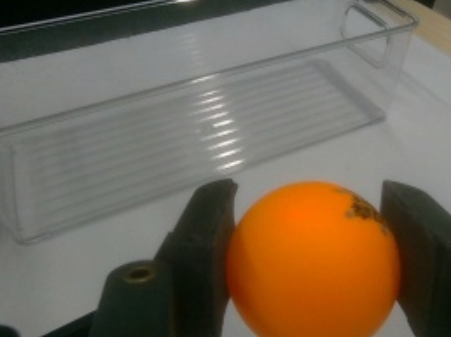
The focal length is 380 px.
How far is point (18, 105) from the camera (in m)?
0.243
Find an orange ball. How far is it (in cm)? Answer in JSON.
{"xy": [312, 255], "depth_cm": 6.4}
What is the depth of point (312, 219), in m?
0.067
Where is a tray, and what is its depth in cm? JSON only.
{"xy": [97, 109], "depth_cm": 16.7}
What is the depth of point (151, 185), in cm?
23.2
